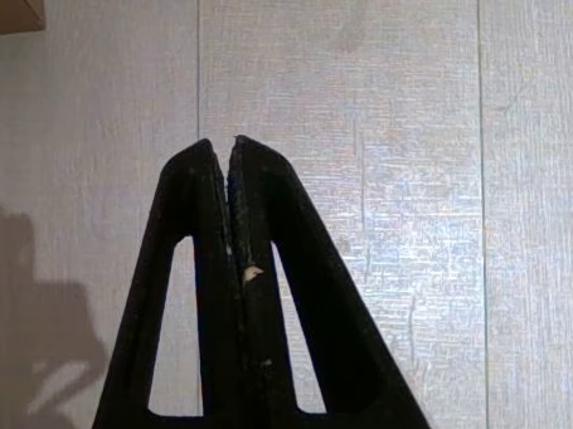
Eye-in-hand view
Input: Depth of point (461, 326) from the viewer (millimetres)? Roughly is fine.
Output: ~615 millimeters
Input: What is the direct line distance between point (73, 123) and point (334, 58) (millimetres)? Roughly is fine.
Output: ~197 millimeters
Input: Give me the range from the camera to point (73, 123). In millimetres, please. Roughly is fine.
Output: ~582 millimeters
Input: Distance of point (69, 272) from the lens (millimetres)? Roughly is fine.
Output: ~581 millimeters
